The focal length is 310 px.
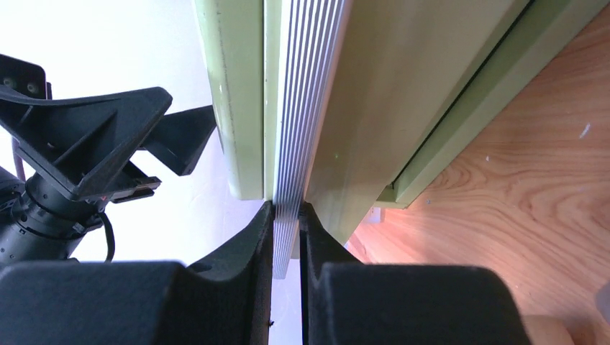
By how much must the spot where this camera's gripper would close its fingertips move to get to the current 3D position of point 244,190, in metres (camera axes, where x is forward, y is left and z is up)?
(0.137, 0.047, 0.001)

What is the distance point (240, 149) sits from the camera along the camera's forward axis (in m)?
0.225

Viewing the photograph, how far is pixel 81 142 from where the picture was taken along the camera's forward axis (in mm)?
192

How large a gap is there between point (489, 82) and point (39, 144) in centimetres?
27.2

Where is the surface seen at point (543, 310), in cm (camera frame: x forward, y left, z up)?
(14.7, -11.6, -6.8)

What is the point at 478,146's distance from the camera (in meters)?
0.207

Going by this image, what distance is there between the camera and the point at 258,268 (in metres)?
0.080

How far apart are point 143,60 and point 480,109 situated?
0.573 m

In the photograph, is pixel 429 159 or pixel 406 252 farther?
pixel 406 252

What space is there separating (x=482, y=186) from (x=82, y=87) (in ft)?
2.122

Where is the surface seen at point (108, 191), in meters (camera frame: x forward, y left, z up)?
(0.209, 0.132, -0.014)

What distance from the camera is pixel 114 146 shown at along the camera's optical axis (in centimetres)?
19.7

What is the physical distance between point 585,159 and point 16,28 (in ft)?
2.558

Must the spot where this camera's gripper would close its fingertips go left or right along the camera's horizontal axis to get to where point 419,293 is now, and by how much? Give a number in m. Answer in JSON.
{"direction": "right", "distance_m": 0.018}

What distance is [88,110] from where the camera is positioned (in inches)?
7.75

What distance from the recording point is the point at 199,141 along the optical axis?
0.293 metres

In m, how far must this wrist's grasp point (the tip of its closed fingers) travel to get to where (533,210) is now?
0.126

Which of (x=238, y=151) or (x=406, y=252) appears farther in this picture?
(x=406, y=252)

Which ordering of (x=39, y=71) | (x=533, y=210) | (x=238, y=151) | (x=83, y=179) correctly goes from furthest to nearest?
(x=39, y=71) > (x=238, y=151) > (x=83, y=179) > (x=533, y=210)

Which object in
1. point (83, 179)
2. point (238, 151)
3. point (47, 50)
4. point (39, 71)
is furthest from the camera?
point (47, 50)

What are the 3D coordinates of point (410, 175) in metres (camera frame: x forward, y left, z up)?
(0.267, -0.093, -0.004)

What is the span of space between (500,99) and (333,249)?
0.147 m

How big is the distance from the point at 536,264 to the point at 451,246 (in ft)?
0.253

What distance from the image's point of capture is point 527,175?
0.538 ft

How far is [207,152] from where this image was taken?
1.896 feet

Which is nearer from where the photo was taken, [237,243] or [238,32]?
[237,243]

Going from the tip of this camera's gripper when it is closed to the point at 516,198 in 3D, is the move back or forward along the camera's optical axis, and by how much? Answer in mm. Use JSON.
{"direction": "forward", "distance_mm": 21}
